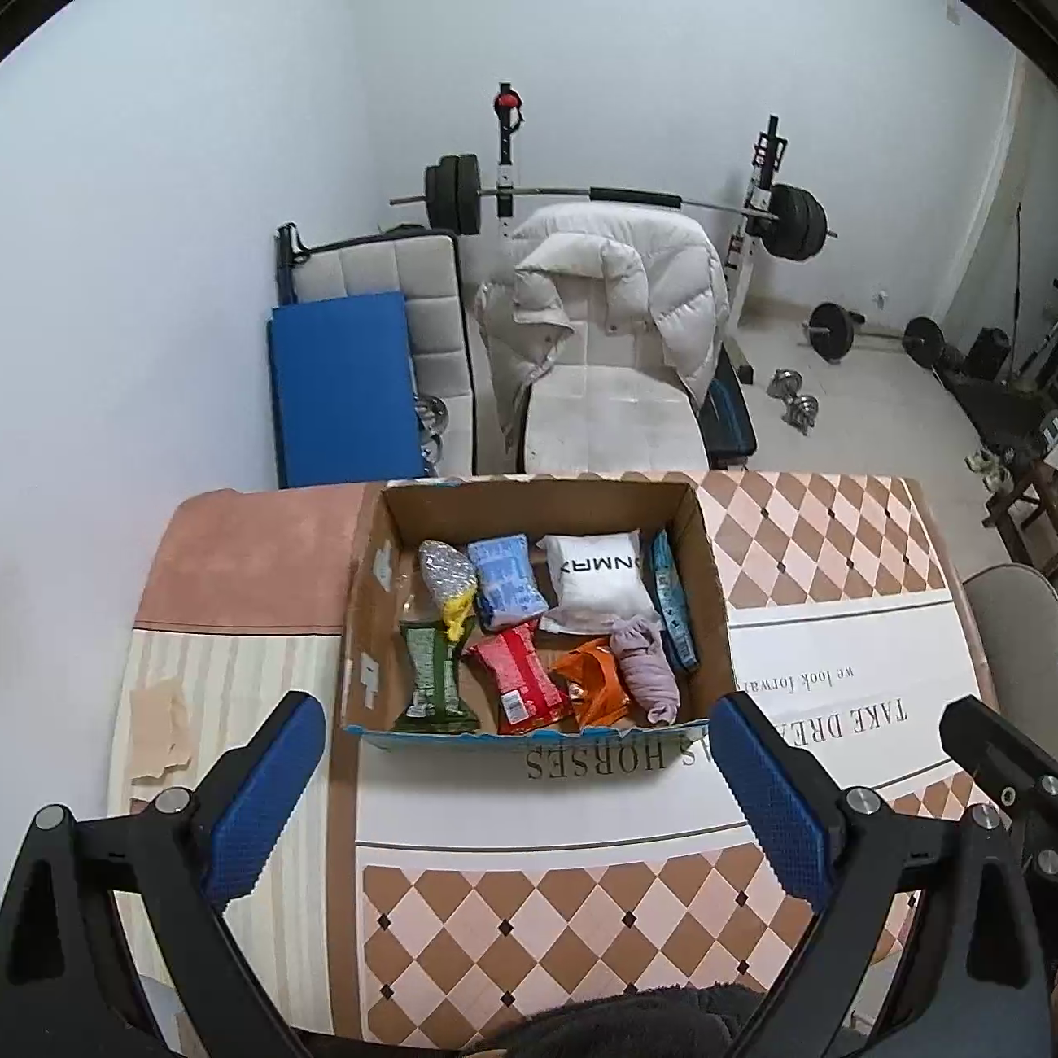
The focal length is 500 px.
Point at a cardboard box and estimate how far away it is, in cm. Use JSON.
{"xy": [459, 512], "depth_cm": 53.1}
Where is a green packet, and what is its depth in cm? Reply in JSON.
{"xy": [436, 710], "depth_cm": 44.0}
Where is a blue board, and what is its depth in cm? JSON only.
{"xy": [341, 361], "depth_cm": 92.2}
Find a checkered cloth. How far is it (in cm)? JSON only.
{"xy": [463, 953], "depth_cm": 35.6}
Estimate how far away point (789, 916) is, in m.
0.352
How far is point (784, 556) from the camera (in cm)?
57.5
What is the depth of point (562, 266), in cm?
96.8
